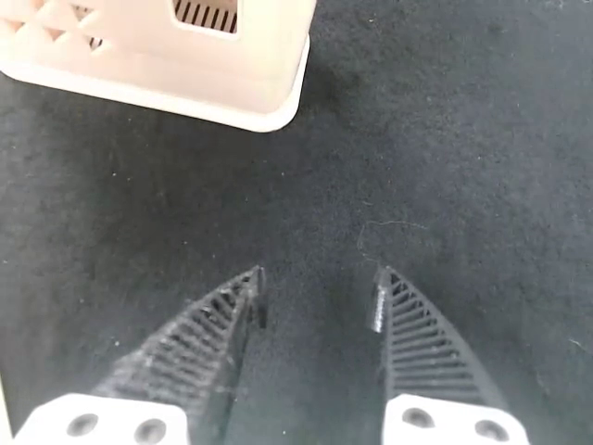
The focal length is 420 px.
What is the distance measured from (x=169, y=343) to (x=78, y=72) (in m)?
0.140

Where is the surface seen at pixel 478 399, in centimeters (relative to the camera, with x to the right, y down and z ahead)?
(3.7, 3.6, 8.3)

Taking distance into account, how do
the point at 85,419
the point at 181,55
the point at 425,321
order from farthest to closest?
the point at 181,55
the point at 425,321
the point at 85,419

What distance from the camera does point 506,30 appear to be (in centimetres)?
23.3

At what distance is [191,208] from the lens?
18.2 cm

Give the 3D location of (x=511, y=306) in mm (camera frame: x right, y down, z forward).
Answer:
(96, 39, 184)

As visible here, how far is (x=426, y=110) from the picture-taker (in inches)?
8.28

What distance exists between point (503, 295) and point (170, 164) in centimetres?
15.7

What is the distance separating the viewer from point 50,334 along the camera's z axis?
0.528ft

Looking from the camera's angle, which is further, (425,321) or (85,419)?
(425,321)

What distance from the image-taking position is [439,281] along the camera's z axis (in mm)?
183

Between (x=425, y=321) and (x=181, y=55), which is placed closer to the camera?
(x=425, y=321)

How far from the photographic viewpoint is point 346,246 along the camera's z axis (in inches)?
7.24

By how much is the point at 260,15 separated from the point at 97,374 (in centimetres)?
14.1

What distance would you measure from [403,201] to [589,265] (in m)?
0.090

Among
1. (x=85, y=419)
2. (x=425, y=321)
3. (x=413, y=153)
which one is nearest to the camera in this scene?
(x=85, y=419)

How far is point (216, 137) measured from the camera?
0.194 meters

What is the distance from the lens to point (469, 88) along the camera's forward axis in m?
0.218

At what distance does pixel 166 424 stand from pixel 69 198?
0.133 metres

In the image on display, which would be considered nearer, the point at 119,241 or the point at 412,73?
the point at 119,241

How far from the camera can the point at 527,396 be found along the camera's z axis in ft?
0.568

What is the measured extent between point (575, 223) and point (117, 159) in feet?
0.699

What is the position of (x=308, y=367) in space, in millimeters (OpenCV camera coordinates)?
(7, 60, 167)
